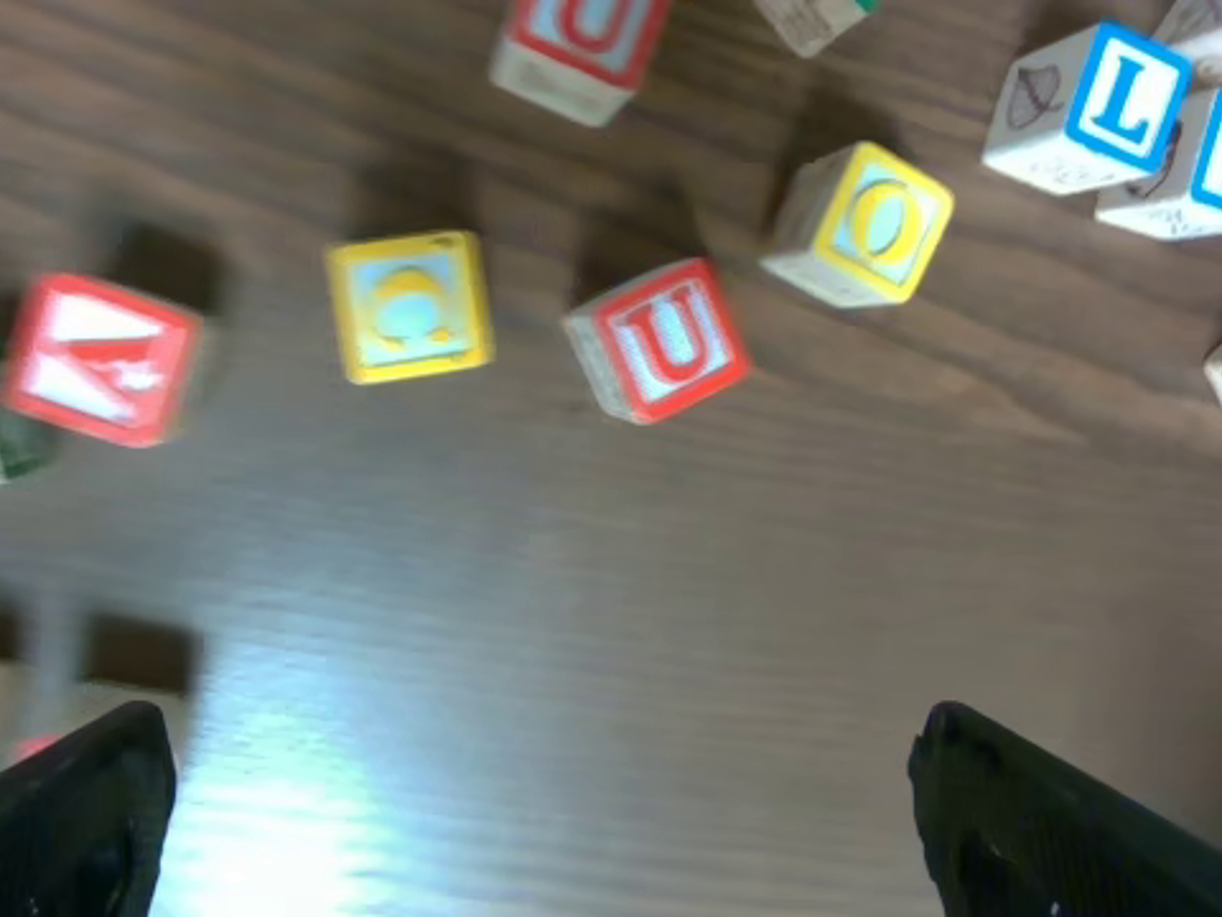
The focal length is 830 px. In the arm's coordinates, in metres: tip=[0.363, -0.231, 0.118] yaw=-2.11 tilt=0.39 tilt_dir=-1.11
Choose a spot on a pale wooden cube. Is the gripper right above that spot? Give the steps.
Pale wooden cube: at (1093, 98)
Where the gripper would land: (426, 524)
Offset right in the picture: about 0.159 m
Offset up in the picture: about 0.110 m
Picture right, in the arm's axes = (cos(yaw), sin(yaw)) = (cos(-2.11), sin(-2.11)) = (-0.513, -0.858)
Picture up, in the arm's axes = (-sin(yaw), cos(yaw)) = (0.858, -0.513)
Move = offset right * picture right + offset up * picture up = 0.159 * (-0.513, -0.858) + 0.110 * (0.858, -0.513) = (0.013, -0.193) m
Goal = tip + move = (0.363, -0.231) + (0.013, -0.193) = (0.376, -0.424) m
Distance to move = sqrt(0.013^2 + (-0.193)^2) = 0.193 m
Lined up (within 0.02 m)? 0.193 >= 0.02, so no
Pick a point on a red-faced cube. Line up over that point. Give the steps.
Red-faced cube: at (663, 355)
Where the gripper would land: (426, 524)
Offset right in the picture: about 0.051 m
Offset up in the picture: about 0.046 m
Picture right, in the arm's axes = (cos(yaw), sin(yaw)) = (cos(-2.11), sin(-2.11)) = (-0.513, -0.858)
Picture up, in the arm's axes = (-sin(yaw), cos(yaw)) = (0.858, -0.513)
Move = offset right * picture right + offset up * picture up = 0.051 * (-0.513, -0.858) + 0.046 * (0.858, -0.513) = (0.013, -0.067) m
Goal = tip + move = (0.363, -0.231) + (0.013, -0.067) = (0.376, -0.298) m
Distance to move = sqrt(0.013^2 + (-0.067)^2) = 0.068 m
Lined up before the move (within 0.02 m)? 0.068 >= 0.02, so no
